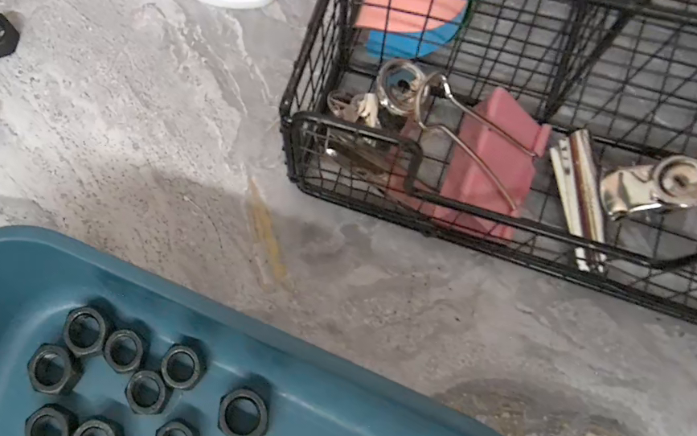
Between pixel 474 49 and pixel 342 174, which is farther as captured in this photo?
pixel 474 49

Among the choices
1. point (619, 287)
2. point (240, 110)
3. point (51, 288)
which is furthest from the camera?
point (240, 110)

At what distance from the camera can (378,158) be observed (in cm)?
24.9

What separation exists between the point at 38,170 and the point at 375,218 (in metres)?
0.169

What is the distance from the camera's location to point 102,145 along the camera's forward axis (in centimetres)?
25.9

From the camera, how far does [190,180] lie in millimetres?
257

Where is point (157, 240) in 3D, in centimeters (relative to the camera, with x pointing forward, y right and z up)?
(24.6, -9.2, -1.0)

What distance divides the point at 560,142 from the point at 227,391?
17.4cm

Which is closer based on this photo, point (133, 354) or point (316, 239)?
point (133, 354)

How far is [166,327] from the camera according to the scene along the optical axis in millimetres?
227

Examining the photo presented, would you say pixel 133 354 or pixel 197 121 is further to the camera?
pixel 197 121

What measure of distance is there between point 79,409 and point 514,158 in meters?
0.212

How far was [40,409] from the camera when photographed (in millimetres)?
203

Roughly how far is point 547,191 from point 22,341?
242mm

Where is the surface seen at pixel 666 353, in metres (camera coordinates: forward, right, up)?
(0.250, 0.124, -0.053)

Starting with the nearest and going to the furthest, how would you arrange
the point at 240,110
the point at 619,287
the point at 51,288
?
the point at 51,288 → the point at 619,287 → the point at 240,110

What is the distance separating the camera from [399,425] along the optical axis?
0.219 m

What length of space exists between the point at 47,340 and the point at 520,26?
0.257m

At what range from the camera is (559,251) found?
256 millimetres

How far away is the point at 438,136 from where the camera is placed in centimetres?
26.8

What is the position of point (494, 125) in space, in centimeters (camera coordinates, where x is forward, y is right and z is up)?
(23.7, 5.3, 3.2)

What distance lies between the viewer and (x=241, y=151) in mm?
263

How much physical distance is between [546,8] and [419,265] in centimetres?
12.6
